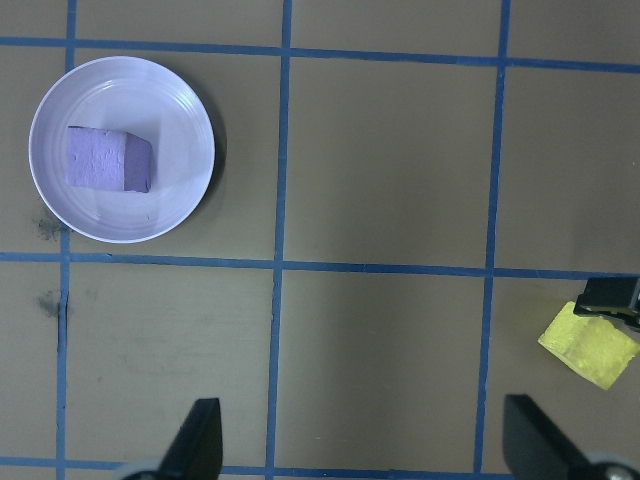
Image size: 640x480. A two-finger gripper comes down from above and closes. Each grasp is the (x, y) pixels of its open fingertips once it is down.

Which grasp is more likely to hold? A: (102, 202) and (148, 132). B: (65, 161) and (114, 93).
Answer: A

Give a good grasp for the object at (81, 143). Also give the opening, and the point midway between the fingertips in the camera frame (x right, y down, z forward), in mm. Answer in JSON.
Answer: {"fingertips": [[84, 194], [135, 128]], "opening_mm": 88, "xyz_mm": [-227, -79, 486]}

